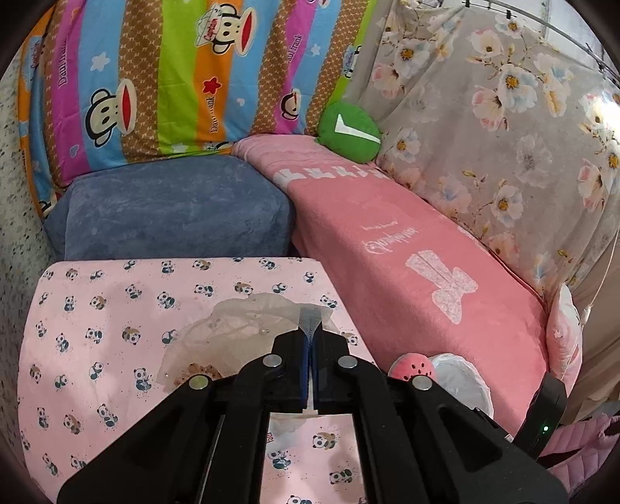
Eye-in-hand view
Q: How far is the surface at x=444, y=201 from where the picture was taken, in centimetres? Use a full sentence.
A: The surface at x=444, y=201 appears at a camera distance of 100.4 cm.
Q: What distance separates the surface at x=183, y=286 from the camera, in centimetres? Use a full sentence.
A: The surface at x=183, y=286 sits 38.7 cm from the camera.
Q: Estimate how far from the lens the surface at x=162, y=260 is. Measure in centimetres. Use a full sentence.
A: The distance between the lens and the surface at x=162, y=260 is 41.5 cm.
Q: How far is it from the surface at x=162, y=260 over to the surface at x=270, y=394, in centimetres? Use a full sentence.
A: The real-world distance between the surface at x=162, y=260 and the surface at x=270, y=394 is approximately 45.1 cm.
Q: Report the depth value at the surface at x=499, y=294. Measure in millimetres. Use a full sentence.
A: The surface at x=499, y=294 appears at a camera distance of 641 mm.
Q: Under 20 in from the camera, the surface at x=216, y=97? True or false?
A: false
